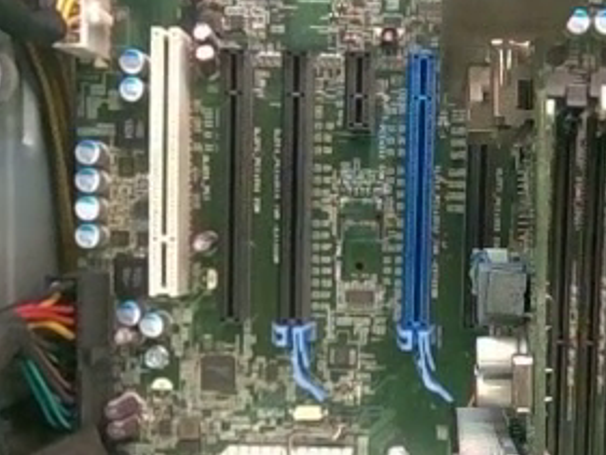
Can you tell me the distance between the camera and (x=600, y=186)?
27.3cm

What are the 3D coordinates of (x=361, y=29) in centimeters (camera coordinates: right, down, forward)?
(2.0, -6.6, 28.8)

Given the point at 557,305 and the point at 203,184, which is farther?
the point at 203,184

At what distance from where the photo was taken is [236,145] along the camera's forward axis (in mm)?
293

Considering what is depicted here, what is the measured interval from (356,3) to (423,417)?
14.1 centimetres

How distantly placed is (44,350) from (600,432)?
0.591ft

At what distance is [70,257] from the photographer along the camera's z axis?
11.77 inches

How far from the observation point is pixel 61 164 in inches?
11.71

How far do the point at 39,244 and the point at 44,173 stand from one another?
0.94 inches

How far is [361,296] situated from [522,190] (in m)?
0.07

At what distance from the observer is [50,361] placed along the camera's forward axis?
274 millimetres

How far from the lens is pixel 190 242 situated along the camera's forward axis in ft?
0.96

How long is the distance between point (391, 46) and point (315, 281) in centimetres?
8.2

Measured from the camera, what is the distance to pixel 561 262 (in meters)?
0.28

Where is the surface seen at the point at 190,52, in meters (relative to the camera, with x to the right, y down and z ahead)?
(-0.035, -0.057, 0.293)

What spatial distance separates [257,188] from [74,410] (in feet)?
0.30

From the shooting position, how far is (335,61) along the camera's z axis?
0.29 m

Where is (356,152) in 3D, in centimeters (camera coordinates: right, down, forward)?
(1.9, -2.5, 28.8)

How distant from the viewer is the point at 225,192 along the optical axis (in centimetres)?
29.4
